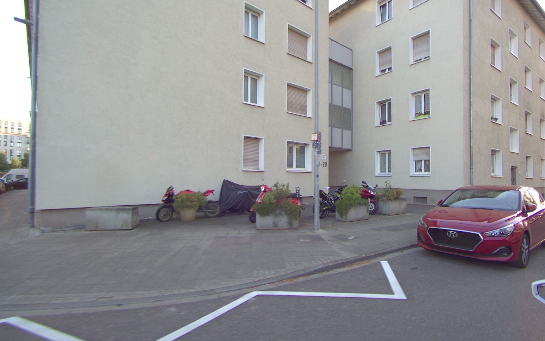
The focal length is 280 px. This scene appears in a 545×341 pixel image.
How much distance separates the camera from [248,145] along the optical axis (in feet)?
40.6

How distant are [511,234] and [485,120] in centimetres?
1402

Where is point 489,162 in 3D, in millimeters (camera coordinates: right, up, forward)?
(13513, 634, 17547)

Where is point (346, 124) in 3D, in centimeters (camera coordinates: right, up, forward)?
(502, 322, 1950)

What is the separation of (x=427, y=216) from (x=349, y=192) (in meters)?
3.70

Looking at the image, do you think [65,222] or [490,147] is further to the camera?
[490,147]

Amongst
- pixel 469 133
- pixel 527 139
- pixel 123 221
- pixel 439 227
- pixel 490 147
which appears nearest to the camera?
pixel 439 227

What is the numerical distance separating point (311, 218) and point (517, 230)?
553cm

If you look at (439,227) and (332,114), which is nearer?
(439,227)

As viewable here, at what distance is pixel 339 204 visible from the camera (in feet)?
30.9

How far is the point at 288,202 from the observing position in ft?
27.6

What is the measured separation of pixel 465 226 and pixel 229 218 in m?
6.58

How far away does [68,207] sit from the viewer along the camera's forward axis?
7.99 meters

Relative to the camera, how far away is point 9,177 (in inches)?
1436

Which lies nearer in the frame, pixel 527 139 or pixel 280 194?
pixel 280 194

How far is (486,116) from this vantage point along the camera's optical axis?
52.3 ft

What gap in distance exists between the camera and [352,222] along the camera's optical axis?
29.3 feet

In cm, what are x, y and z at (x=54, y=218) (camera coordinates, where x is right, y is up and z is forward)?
(-614, -124, 780)

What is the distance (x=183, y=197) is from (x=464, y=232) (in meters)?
6.81

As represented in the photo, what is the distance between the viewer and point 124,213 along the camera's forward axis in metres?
7.66

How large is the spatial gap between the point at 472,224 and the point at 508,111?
713 inches

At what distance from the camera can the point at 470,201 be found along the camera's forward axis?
730cm

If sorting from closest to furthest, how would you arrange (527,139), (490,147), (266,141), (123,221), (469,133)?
(123,221) < (266,141) < (469,133) < (490,147) < (527,139)
